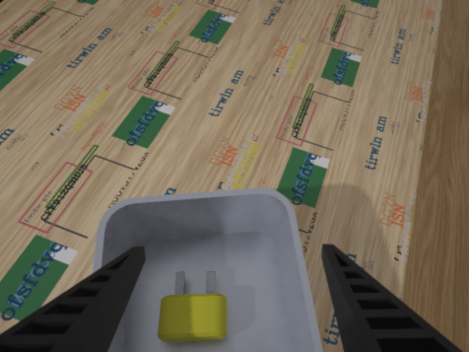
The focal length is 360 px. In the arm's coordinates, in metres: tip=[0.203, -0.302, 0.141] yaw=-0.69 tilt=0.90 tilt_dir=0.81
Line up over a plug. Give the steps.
Plug: at (193, 314)
Where the gripper would land, going straight down: (229, 323)
Offset right in the picture ≈ -0.024 m
Offset up in the picture ≈ 0.002 m
Picture right, in the arm's axes = (cos(yaw), sin(yaw)) = (cos(-0.69), sin(-0.69)) = (0.771, -0.637)
Picture up, in the arm's axes = (-sin(yaw), cos(yaw)) = (0.637, 0.771)
Move = offset right × picture right + offset up × picture up = -0.024 × (0.771, -0.637) + 0.002 × (0.637, 0.771) = (-0.017, 0.017) m
Target = tip + move = (0.203, -0.302) + (-0.017, 0.017) = (0.186, -0.285) m
Distance to move = √((-0.017)² + 0.017²) = 0.024 m
Already lined up (within 0.02 m)? 0.024 ≥ 0.02, so no
